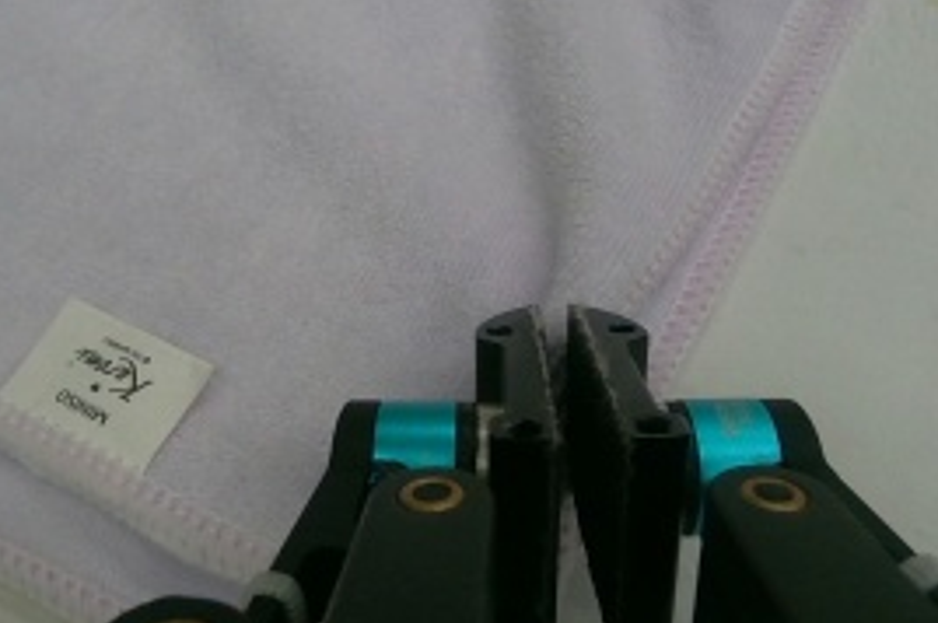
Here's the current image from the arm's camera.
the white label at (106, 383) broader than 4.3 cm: No.
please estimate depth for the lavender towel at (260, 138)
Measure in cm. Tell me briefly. Depth: 14.6 cm.
